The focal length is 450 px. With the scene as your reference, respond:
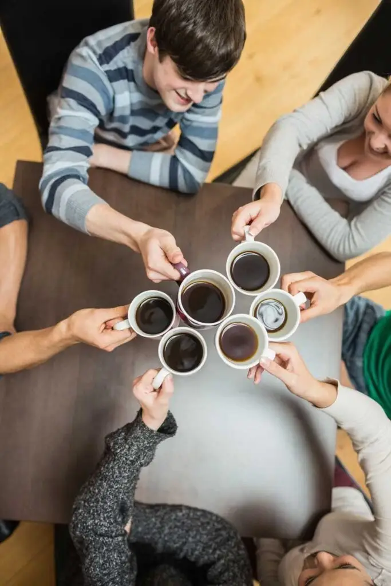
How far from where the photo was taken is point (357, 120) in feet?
3.86

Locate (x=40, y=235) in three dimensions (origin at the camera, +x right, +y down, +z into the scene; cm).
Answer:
(-35, -13, 102)

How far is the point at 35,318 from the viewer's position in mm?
987

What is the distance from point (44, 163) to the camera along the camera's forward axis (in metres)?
1.01

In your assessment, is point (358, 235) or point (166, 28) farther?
point (358, 235)

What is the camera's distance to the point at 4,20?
3.24 ft

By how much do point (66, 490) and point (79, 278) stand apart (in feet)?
1.48

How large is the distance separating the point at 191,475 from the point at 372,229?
2.34 feet

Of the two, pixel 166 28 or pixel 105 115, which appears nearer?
pixel 166 28

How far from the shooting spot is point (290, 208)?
1.08 metres

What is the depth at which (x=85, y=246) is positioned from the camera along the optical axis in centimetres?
102

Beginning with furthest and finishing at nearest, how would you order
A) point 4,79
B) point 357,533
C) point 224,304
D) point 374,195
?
1. point 4,79
2. point 374,195
3. point 357,533
4. point 224,304

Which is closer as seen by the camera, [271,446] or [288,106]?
[271,446]

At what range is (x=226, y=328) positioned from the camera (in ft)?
2.67

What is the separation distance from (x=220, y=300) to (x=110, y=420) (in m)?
0.36

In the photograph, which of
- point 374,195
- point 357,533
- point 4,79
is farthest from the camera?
point 4,79

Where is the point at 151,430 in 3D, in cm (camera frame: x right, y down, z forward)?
(-8, 26, 87)

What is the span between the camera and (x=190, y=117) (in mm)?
1107

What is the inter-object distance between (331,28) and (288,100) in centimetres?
44

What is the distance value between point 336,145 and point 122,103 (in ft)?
1.88

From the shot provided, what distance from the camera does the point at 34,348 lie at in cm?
91

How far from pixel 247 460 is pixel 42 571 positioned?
3.21 ft

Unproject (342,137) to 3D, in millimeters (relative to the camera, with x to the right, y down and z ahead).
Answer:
(396, -421, 1215)
